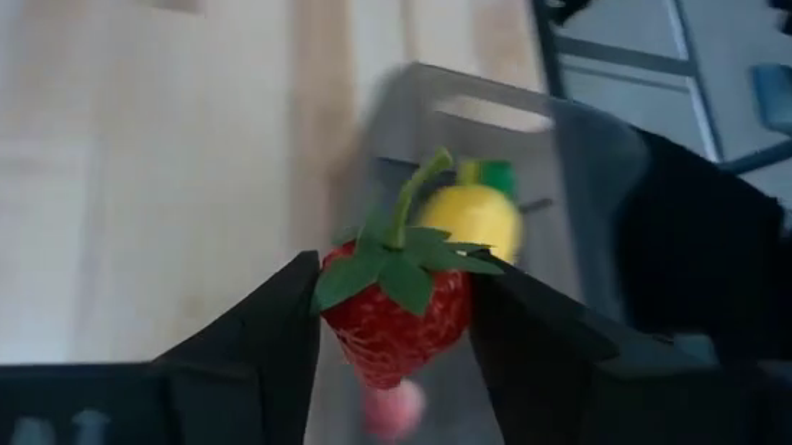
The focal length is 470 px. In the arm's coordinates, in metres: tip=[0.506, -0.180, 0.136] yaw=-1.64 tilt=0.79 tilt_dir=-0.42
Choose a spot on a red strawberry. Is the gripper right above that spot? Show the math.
Red strawberry: pixel (396, 316)
Spot straight below the gripper: (390, 271)
Error right in the image ≈ -0.006 m
Error up in the image ≈ -0.012 m
Image right, in the arm's axes = (cos(yaw), sin(yaw)) = (cos(-1.64), sin(-1.64)) = (-0.069, -0.998)
Image up, in the arm's axes = (-sin(yaw), cos(yaw)) = (0.998, -0.069)
Move = error right × image right + error up × image up = -0.006 × (-0.069, -0.998) + (-0.012) × (0.998, -0.069) = (-0.012, 0.007) m
New position = tip + move = (0.506, -0.180) + (-0.012, 0.007) = (0.494, -0.173) m
Length of the move = √((-0.012)² + 0.007²) = 0.014 m
Lined up (within 0.02 m)? 0.014 < 0.02, so yes
